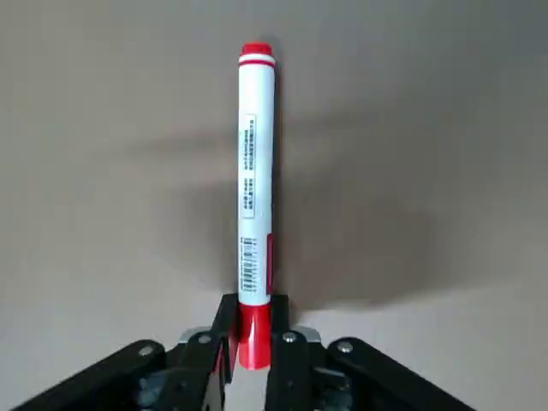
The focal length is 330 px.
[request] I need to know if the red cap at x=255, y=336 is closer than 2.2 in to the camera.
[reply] No.
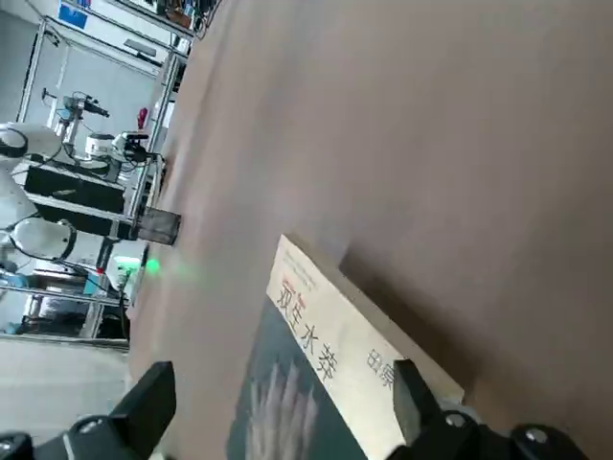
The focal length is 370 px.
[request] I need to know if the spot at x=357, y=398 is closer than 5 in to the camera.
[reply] No.
